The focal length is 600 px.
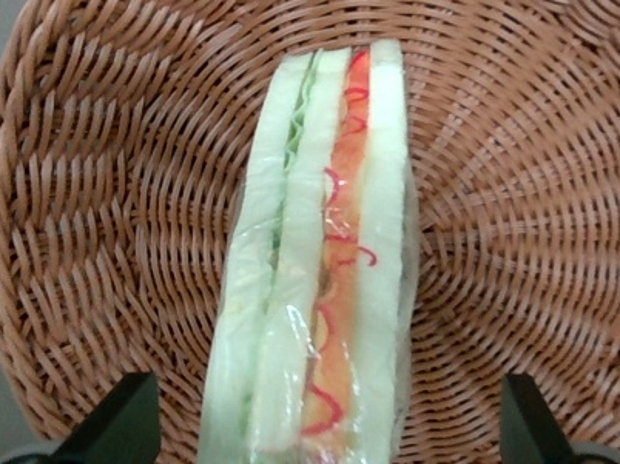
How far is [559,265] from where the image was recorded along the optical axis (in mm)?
232

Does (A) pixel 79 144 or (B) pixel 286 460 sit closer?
(B) pixel 286 460

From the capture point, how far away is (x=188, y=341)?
269 mm

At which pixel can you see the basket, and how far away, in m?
[606, 124], 0.217 m

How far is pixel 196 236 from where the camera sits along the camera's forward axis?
25.7 cm

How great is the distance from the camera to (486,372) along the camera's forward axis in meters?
0.249

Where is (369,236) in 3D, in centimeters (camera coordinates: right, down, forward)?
(1.6, 0.1, 16.3)

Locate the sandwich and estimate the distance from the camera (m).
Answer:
(315, 309), 0.156 m

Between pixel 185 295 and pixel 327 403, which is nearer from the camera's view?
pixel 327 403

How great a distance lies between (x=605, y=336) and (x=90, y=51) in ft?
0.747

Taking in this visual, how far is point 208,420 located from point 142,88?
0.467 ft

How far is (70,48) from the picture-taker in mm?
217

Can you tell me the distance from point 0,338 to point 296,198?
0.455ft

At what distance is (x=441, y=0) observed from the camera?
21.8 centimetres

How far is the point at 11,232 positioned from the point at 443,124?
166mm

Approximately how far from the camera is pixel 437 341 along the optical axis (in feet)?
0.824

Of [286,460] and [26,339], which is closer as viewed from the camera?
[286,460]

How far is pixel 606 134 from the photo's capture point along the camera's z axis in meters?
0.218

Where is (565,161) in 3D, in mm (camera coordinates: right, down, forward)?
(99, -27, 222)
